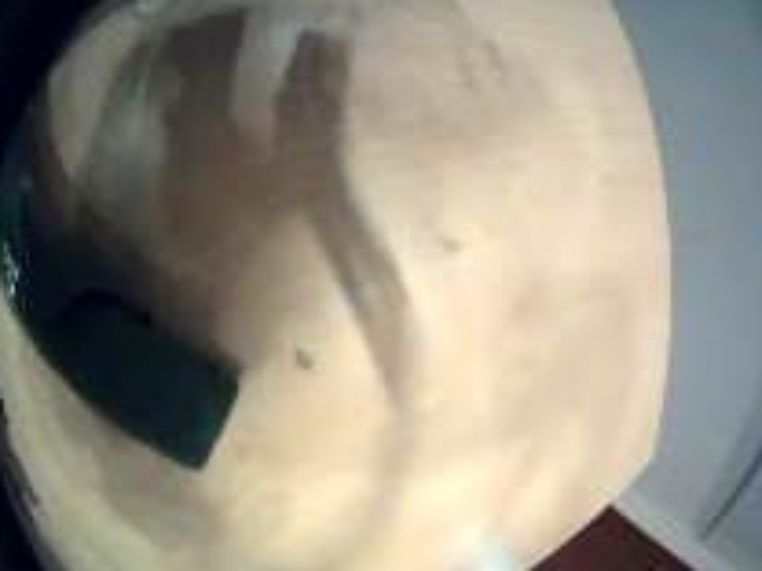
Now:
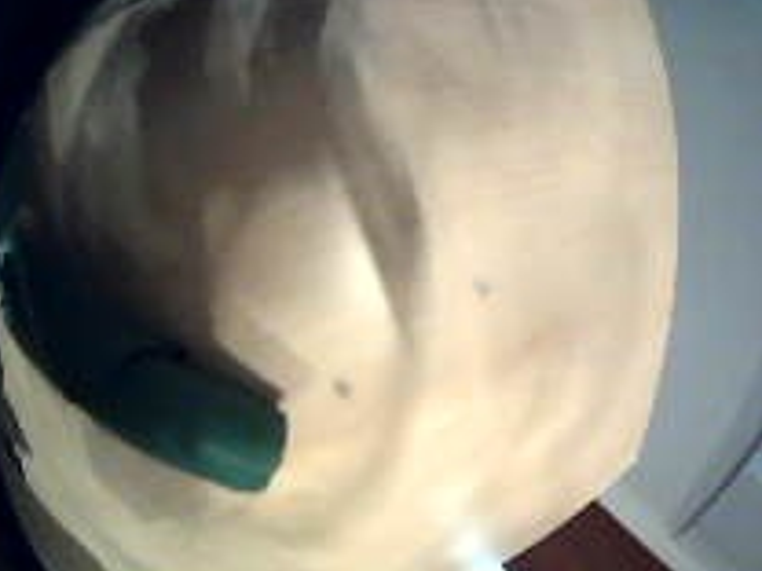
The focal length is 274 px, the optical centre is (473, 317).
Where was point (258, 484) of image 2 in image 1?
[201, 455]
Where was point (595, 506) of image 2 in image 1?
[612, 511]
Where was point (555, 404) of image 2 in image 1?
[553, 388]
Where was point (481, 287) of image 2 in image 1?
[453, 246]
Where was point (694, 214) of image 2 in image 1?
[688, 203]
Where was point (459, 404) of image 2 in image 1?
[441, 384]
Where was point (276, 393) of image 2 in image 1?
[236, 365]
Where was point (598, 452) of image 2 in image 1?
[609, 446]
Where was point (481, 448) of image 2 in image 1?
[473, 439]
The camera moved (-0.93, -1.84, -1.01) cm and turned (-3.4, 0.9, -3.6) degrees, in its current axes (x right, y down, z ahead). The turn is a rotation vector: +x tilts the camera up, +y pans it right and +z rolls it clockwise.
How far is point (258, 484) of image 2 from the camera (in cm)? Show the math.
In image 1: (201, 455)
Lens distortion: too large to triangulate
Depth: about 5.3 cm
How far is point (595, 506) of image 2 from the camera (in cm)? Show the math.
In image 1: (612, 511)
Lens distortion: too large to triangulate
Depth: about 116.5 cm
